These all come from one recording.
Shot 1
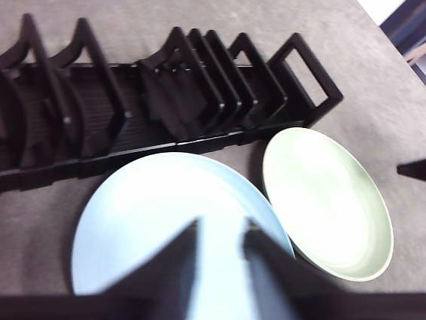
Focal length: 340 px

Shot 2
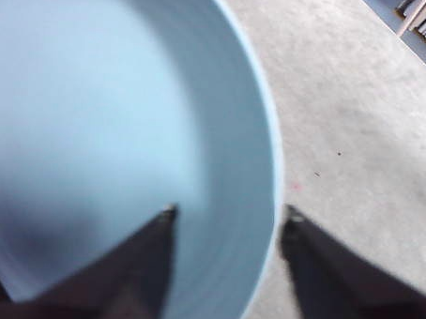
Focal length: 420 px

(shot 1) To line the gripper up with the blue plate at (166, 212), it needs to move 54 mm to the left.
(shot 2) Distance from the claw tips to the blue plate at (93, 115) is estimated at 97 mm.
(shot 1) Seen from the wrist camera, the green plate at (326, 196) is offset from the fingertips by 135 mm to the right.
